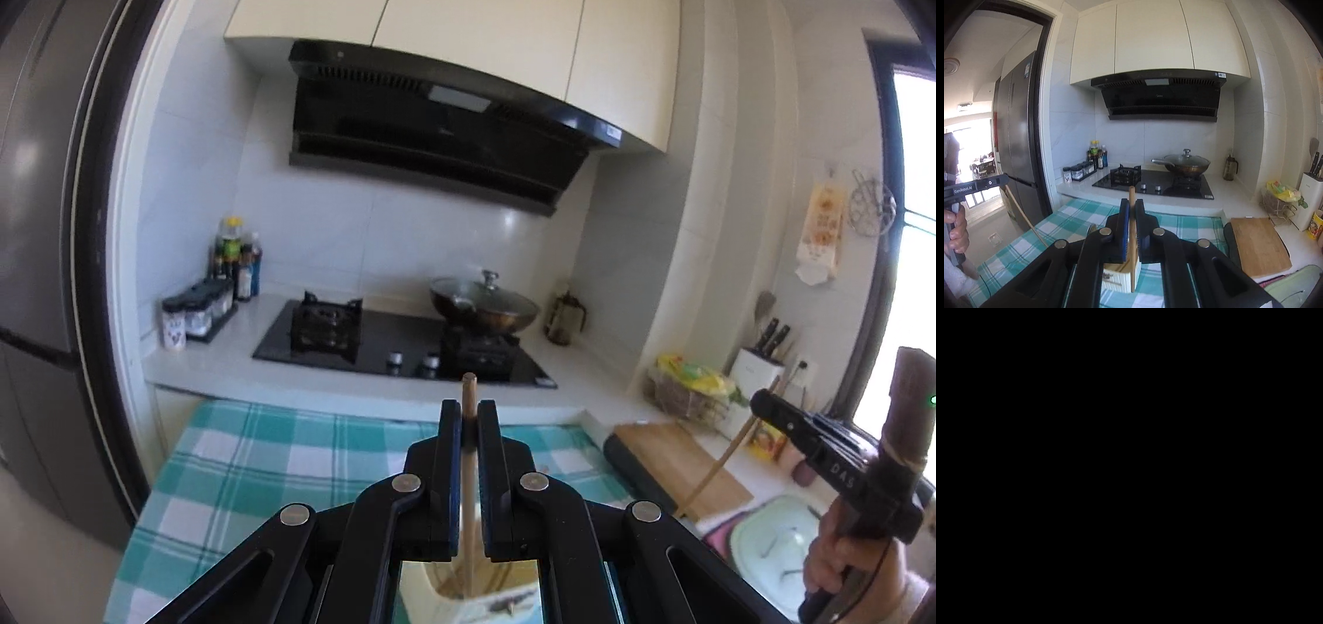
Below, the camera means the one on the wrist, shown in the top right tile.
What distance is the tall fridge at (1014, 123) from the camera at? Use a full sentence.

The estimated depth of the tall fridge at (1014, 123) from the camera is 88.1 centimeters.

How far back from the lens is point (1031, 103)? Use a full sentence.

Point (1031, 103) appears at a camera distance of 72.6 centimeters.

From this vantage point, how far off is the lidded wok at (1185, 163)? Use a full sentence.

Relative to the camera, the lidded wok at (1185, 163) sits at a depth of 80.3 centimeters.

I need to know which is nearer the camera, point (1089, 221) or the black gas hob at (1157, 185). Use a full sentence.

Of point (1089, 221) and the black gas hob at (1157, 185), the camera is closer to point (1089, 221).

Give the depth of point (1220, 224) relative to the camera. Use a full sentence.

From where the picture was taken, point (1220, 224) is about 55.1 centimeters away.

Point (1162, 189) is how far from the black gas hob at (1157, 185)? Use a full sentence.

The Euclidean distance from the black gas hob at (1157, 185) to point (1162, 189) measures 6.7 centimeters.

